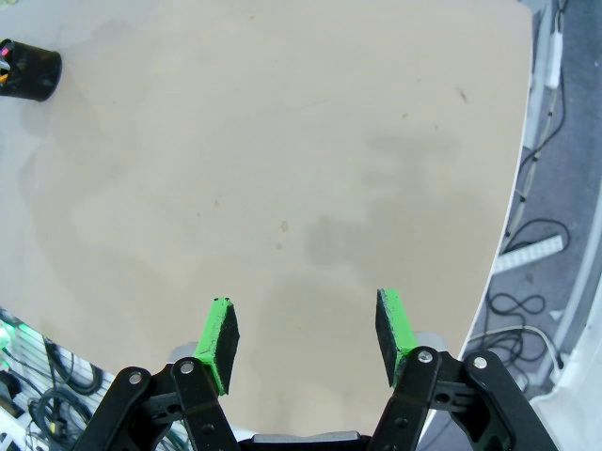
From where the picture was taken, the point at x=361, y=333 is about 35.5cm away.
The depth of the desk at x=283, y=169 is 33.9cm.
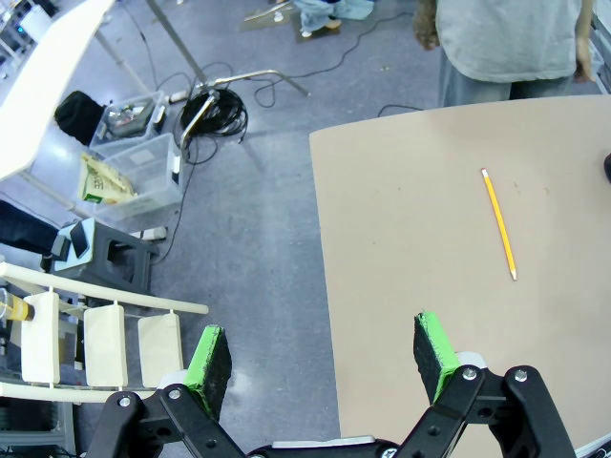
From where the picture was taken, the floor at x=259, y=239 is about 153.4cm away.
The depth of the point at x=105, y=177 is 165.0cm.
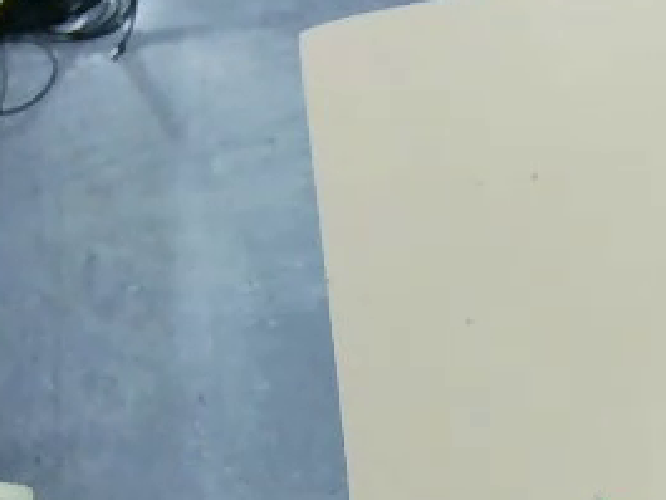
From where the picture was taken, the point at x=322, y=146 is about 55.8cm away.
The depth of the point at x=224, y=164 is 161.8cm.
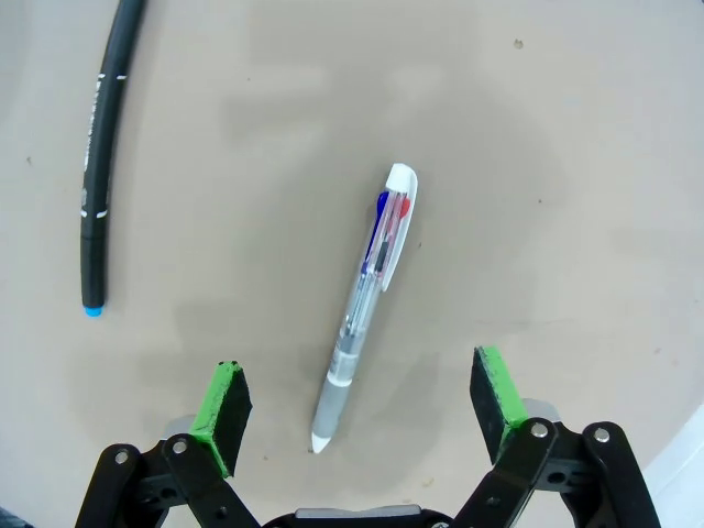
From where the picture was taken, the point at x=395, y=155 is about 13.5cm away.
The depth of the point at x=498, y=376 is 11.5cm.
